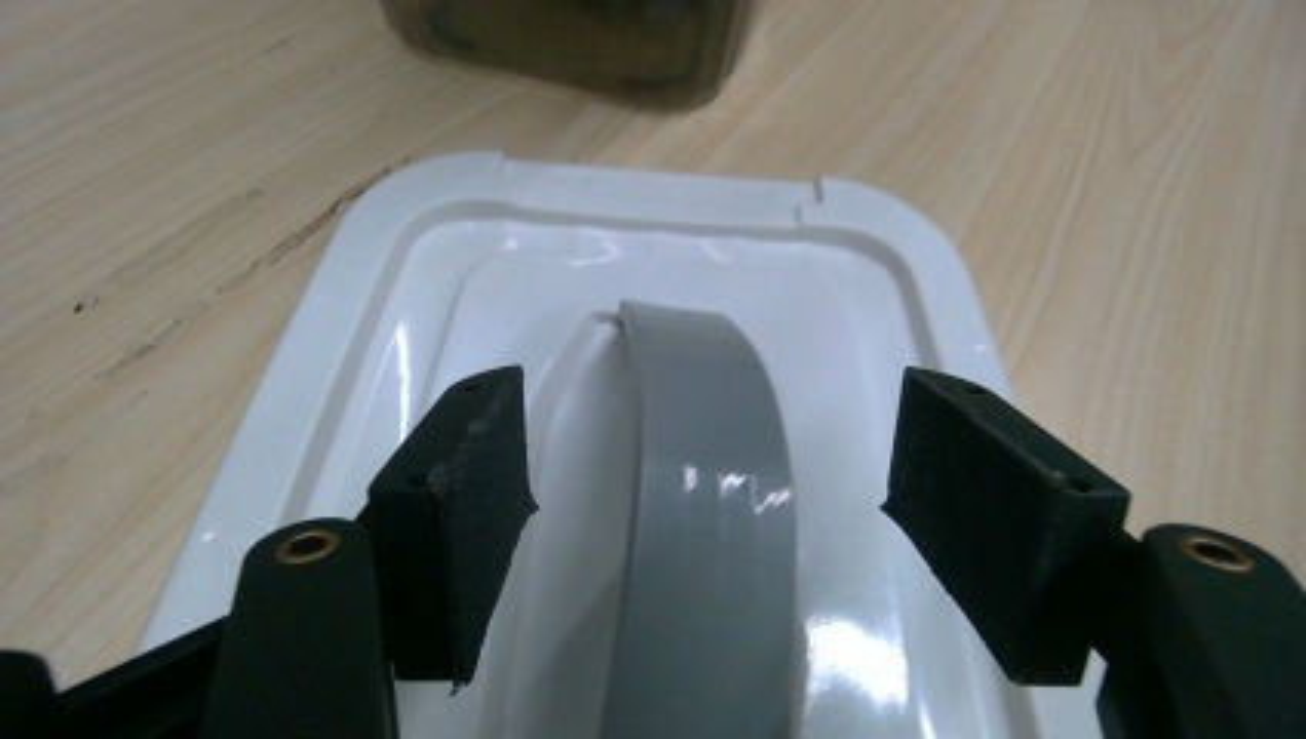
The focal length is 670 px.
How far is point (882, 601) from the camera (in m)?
0.133
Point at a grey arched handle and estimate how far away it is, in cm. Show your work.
Pixel: (700, 494)
Edges: (631, 521), (797, 529)
Span in the image = √((797 - 631)² + (529 - 521)²) = 166 px
True span ≈ 2.6 cm
Depth = focal length · true span / span in the image = 670 · 2.6 / 166 = 10.5 cm
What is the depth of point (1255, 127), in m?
0.247
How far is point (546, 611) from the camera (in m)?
0.135
